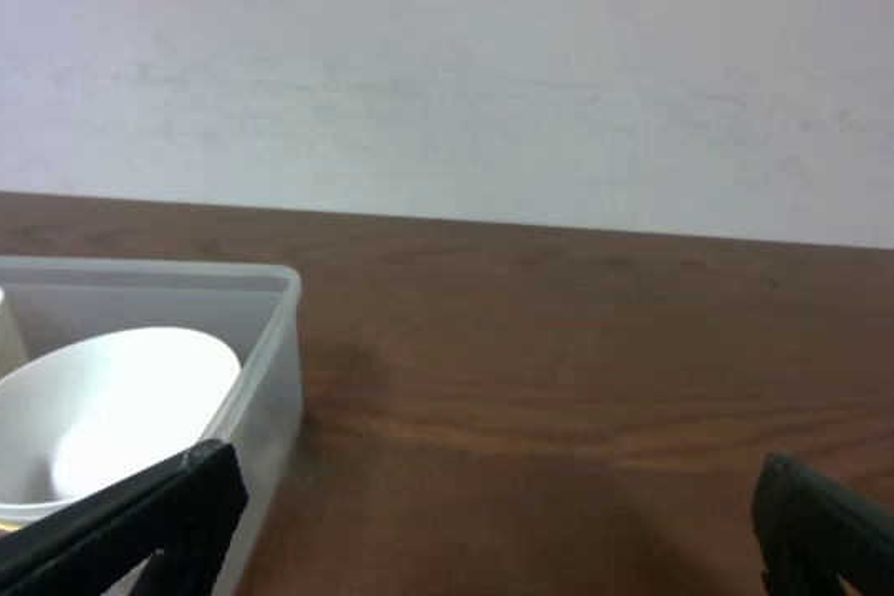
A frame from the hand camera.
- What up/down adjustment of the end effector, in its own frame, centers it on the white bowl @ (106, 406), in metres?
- down 0.096 m
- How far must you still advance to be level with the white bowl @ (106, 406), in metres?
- 0.154 m
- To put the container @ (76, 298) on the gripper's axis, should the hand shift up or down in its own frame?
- down
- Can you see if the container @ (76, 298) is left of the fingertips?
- yep
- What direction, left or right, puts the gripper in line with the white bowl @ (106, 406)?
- left
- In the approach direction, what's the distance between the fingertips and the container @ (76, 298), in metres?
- 0.202 m
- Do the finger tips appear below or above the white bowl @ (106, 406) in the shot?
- below
